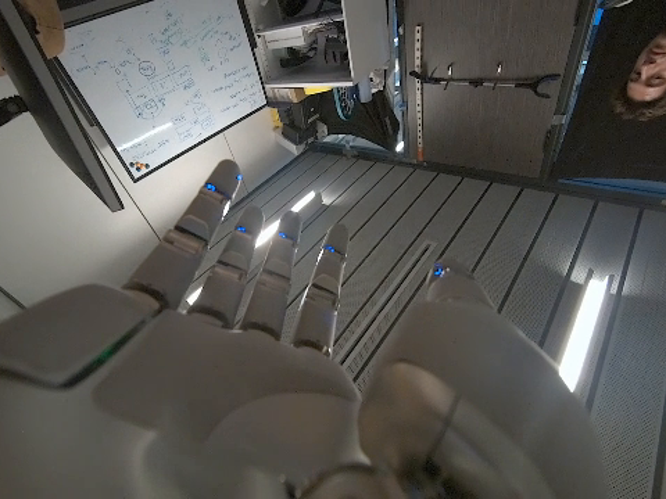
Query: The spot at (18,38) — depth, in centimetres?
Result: 45.0
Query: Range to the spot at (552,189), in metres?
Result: 2.183
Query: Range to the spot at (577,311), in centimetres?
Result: 137.9
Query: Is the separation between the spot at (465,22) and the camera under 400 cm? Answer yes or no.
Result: yes
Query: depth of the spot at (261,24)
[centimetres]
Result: 226.3
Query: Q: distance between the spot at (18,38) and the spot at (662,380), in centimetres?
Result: 211.5
